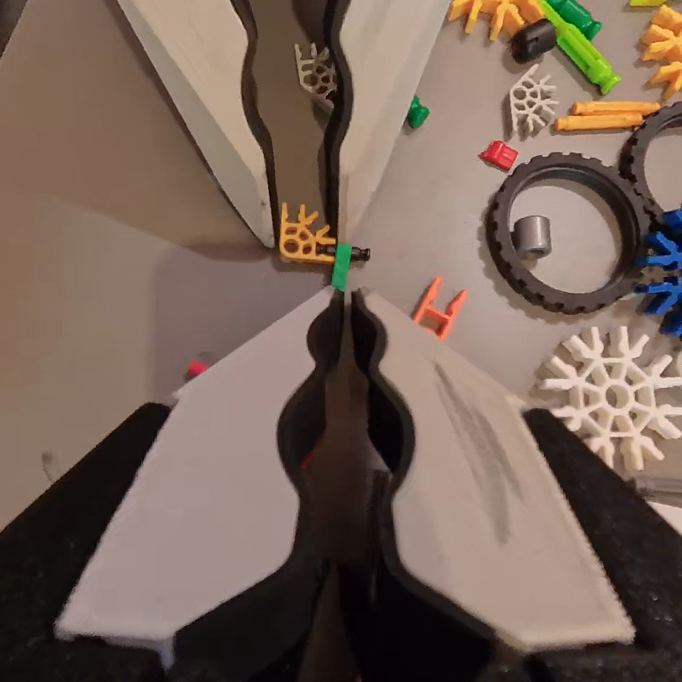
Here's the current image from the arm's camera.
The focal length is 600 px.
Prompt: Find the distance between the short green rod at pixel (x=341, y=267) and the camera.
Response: 15.5 cm.

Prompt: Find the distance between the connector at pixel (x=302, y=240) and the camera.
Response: 15.6 cm.

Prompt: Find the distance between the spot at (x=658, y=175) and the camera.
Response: 17.2 cm.

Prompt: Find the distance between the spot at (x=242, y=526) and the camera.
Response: 7.5 cm.

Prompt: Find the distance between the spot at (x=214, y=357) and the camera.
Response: 15.2 cm.

